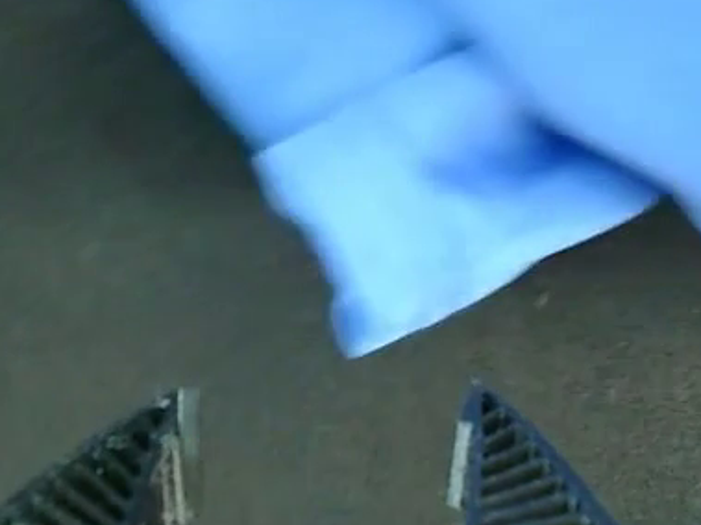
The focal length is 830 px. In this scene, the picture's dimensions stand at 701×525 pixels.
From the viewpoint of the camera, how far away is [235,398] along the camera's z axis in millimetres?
242

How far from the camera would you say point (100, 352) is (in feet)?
0.751

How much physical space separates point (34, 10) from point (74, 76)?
17 mm

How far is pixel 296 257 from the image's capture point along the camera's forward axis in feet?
0.740

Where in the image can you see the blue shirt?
(455, 202)

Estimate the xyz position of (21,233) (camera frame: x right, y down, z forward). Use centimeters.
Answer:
(-8.5, -0.8, 21.1)

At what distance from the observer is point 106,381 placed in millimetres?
233

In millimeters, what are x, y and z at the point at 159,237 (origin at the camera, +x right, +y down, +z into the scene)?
(-50, -7, 217)

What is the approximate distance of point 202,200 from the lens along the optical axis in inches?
8.45

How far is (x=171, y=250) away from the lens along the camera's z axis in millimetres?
219

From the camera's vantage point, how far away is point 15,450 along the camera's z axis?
239 mm

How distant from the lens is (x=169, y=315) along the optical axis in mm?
227
